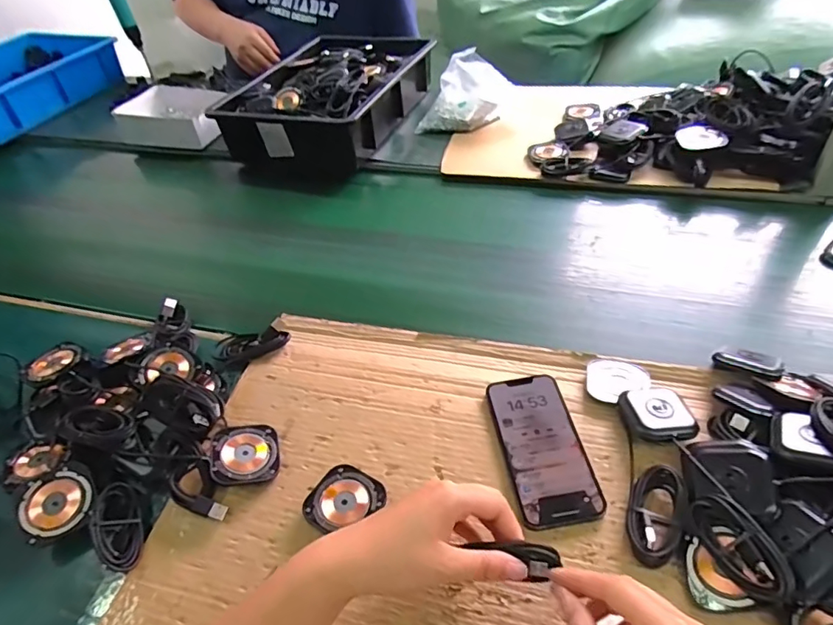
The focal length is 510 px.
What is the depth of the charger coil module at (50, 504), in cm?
44.1
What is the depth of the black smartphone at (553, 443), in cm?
46.7
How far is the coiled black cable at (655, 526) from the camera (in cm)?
41.1
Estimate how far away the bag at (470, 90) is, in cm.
94.3
